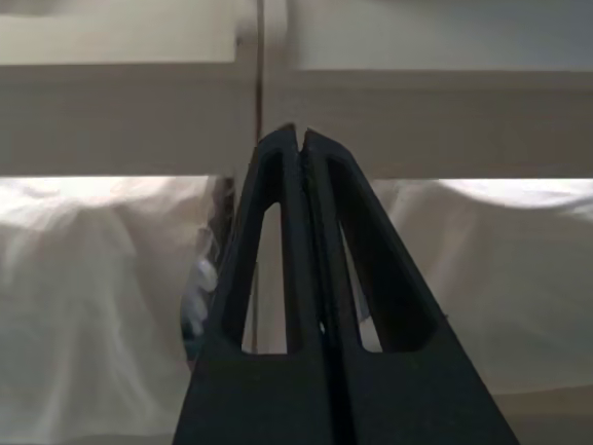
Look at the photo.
Question: I'm trying to figure out if point (x=544, y=80) or point (x=447, y=226) is closer to the camera. Which? Answer in a sentence.
Answer: When point (x=544, y=80) and point (x=447, y=226) are compared by distance to the camera, the closer is point (x=544, y=80).

Question: Say which is nearer to the lens: point (x=100, y=287) or point (x=52, y=89). Answer in a sentence.
Answer: Looking at point (x=100, y=287) and point (x=52, y=89), what sits nearer the lens is point (x=52, y=89).

Question: From where this photo was taken, how far away is point (x=60, y=209) in meters? Answer in a sentence.
Answer: The camera is separated from point (x=60, y=209) by 0.681 meters.

Question: What distance is point (x=104, y=174) from the camera at in meters? Answer in a sentence.
Answer: The distance between the lens and point (x=104, y=174) is 0.460 meters.

Question: Distance of point (x=71, y=410) from the lens in meters? Answer in a sentence.
Answer: In this image, the depth of point (x=71, y=410) is roughly 0.753 meters.

Question: what's the real distance point (x=104, y=174) to point (x=60, y=209)
I need it in meters. Answer in a sentence.
Answer: The Euclidean distance from point (x=104, y=174) to point (x=60, y=209) measures 0.249 meters.

Question: Estimate the distance that separates point (x=100, y=287) and point (x=544, y=80). I need it in meters. Tell me briefly.
Answer: Straight-line distance, point (x=100, y=287) to point (x=544, y=80): 0.485 meters.

